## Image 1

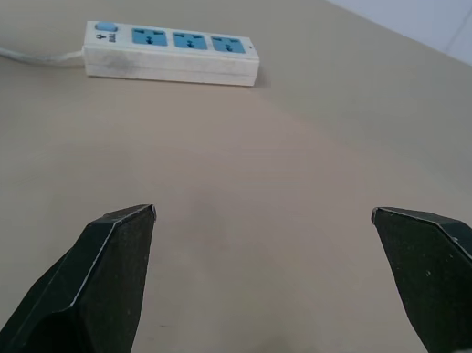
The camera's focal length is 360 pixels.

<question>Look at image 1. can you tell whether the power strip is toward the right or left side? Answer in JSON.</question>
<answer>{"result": "left"}</answer>
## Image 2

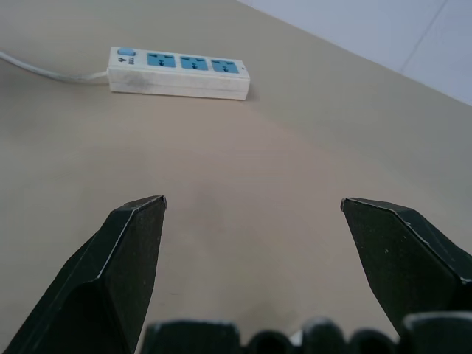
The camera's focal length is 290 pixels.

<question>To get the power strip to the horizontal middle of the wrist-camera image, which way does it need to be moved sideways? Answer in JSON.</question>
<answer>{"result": "right"}</answer>
